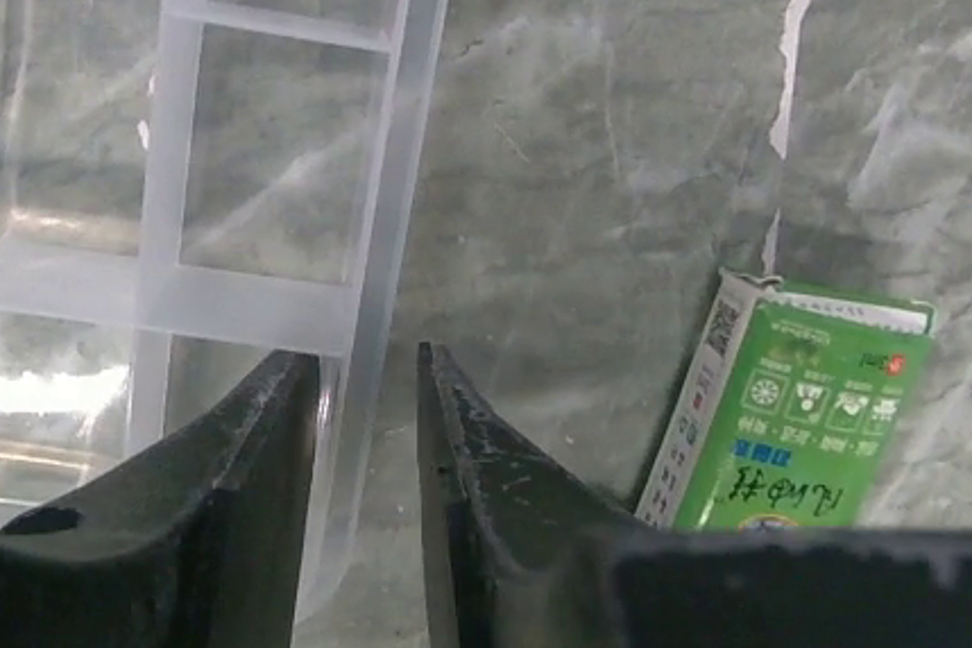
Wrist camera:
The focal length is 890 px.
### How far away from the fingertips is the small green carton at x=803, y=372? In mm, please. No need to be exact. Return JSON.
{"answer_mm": 65}

